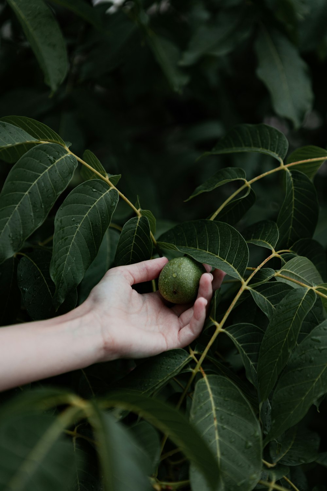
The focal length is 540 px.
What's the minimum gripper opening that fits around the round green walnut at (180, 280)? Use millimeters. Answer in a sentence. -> The round green walnut at (180, 280) is approximately 44 mm in width.
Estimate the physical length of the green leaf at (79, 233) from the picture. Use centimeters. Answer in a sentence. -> The actual length of the green leaf at (79, 233) is close to 11.1 cm.
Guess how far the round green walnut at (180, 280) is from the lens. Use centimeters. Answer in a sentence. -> In camera coordinates, the round green walnut at (180, 280) has a depth of 47.7 cm.
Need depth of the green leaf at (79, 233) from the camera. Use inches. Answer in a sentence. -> From where the picture was taken, the green leaf at (79, 233) is about 17.8 in away.
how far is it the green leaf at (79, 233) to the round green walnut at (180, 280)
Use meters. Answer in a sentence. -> The real-world distance between the green leaf at (79, 233) and the round green walnut at (180, 280) is approximately 0.098 m.
